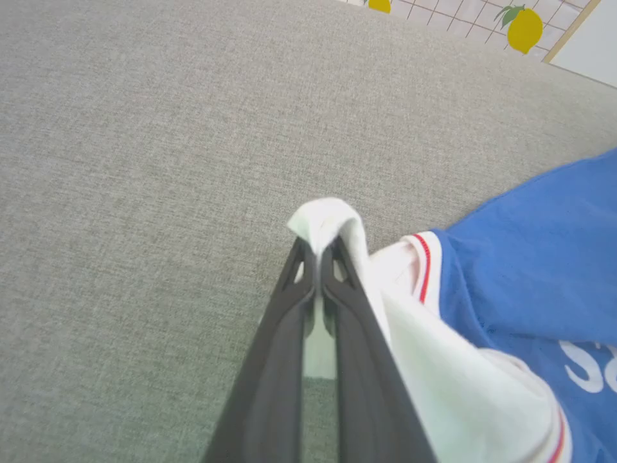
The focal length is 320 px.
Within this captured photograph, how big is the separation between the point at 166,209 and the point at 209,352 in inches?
2.75

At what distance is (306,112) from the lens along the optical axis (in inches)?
7.68

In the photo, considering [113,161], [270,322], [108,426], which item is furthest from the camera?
[113,161]

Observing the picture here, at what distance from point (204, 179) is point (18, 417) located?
0.120m

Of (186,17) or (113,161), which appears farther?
(186,17)

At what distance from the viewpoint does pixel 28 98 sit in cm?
17.2

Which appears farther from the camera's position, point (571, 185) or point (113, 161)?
point (571, 185)

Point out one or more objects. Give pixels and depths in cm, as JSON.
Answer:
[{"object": "white sleeve", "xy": [333, 221], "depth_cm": 9.8}]

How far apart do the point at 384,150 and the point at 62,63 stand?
0.212 metres

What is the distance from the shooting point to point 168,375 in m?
0.122

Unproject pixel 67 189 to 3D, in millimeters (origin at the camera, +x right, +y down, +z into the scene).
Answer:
(-118, -21, 148)

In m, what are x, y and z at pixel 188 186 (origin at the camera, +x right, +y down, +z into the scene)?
(-0.061, -0.023, 0.158)

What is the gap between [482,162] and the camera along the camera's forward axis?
0.647 ft

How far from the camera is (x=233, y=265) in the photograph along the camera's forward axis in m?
0.143

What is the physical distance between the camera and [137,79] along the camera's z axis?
189 millimetres

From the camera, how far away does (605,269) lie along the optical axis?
0.165 metres

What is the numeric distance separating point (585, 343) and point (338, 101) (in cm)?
18.9

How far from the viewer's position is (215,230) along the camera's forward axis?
15.0 centimetres
